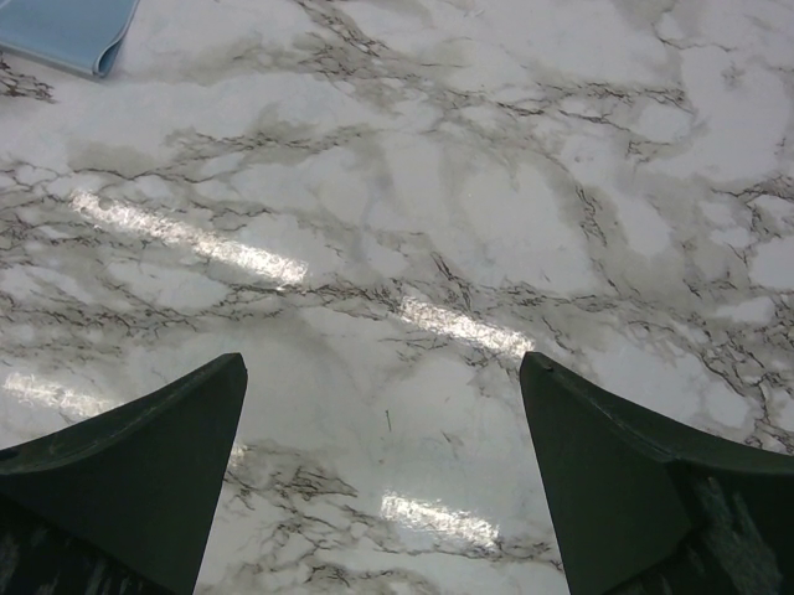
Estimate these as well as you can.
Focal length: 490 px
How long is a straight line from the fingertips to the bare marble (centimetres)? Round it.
About 18cm
